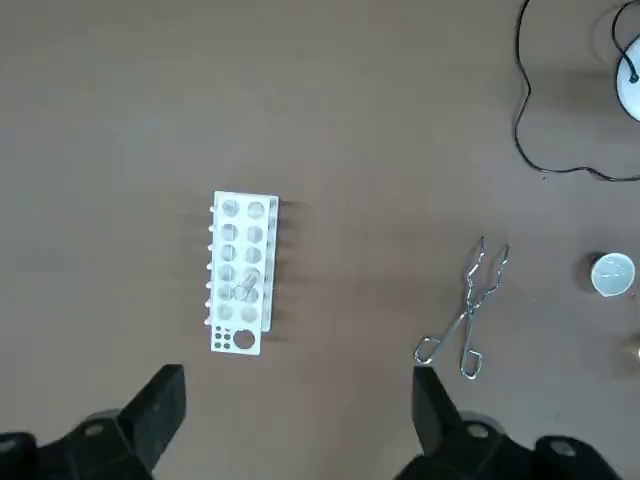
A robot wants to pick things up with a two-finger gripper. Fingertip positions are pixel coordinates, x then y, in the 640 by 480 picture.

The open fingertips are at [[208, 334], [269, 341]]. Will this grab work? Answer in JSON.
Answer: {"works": false, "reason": "off_balance"}

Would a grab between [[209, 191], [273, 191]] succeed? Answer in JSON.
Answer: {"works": false, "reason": "off_balance"}

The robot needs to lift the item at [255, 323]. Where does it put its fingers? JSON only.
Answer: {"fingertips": [[209, 272], [271, 275]]}

